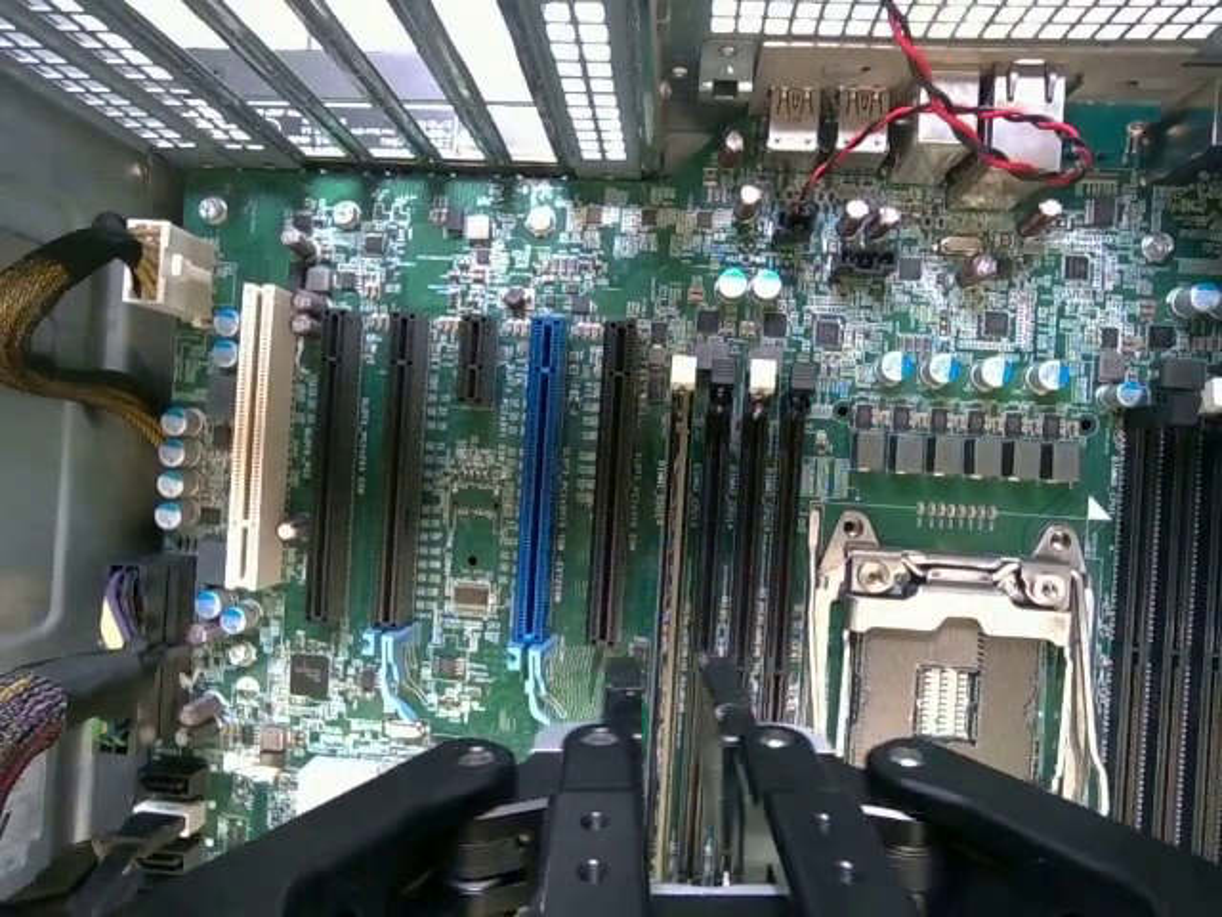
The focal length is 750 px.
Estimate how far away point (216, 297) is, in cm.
22.4
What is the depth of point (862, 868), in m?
0.07
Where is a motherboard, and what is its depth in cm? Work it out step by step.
Location: (569, 428)
Endpoints: (169, 533), (1122, 478)
Apparent span = sqrt((1122 - 169)^2 + (533 - 478)^2) = 955 px
Physical span: about 27.3 cm
Distance = focal length * physical span / apparent span = 750 * 27.3 / 955 = 21.4 cm
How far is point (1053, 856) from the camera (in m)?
0.08
